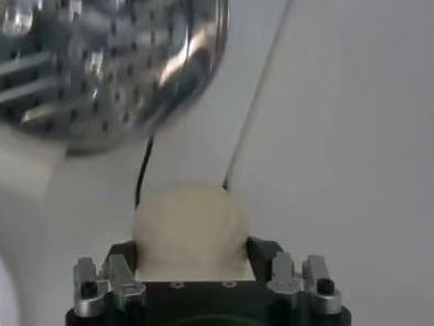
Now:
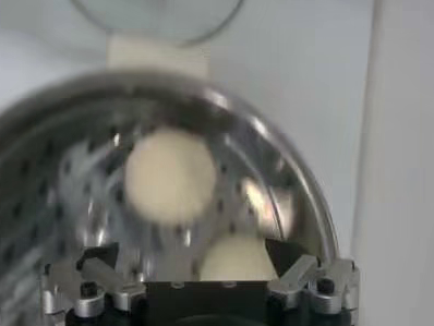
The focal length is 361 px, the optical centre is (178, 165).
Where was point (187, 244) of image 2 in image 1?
[112, 5]
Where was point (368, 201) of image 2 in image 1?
[258, 108]
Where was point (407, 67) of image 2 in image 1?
[310, 14]
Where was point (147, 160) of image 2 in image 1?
out of view
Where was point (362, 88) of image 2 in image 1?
[275, 25]
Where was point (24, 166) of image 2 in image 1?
out of view
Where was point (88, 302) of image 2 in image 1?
on the gripper
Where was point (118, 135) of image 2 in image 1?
out of view
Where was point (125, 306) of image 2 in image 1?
on the gripper
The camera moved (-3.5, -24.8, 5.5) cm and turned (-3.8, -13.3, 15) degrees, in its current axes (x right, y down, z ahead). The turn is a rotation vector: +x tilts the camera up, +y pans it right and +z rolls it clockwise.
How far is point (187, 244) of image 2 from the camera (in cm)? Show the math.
In image 1: (112, 5)
Lens distortion: small
Corrected for the turn = (112, 5) rotated by (3.8, 13.3, -15) degrees = (153, -7)
Shift in y = -7 - 244 = -251 px
Pixels from centre = -7 - 165 = -172 px
Depth = (focal length × move down - pixels from centre × move ahead) / shift = (361 × (-24.8) - (-172) × 5.5) / (-251) = (-8952.8 - (-946)) / (-251) = -8006.8 / (-251) = 31.9 cm
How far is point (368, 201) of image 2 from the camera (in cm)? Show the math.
In image 1: (258, 108)
Lens distortion: small
Corrected for the turn = (258, 108) rotated by (3.8, 13.3, -15) degrees = (330, 46)
Shift in y = 46 - 201 = -155 px
Pixels from centre = 46 - 165 = -119 px
Depth = (focal length × move down - pixels from centre × move ahead) / shift = (361 × (-24.8) - (-119) × 5.5) / (-155) = (-8952.8 - (-654.5)) / (-155) = -8298.3 / (-155) = 53.5 cm
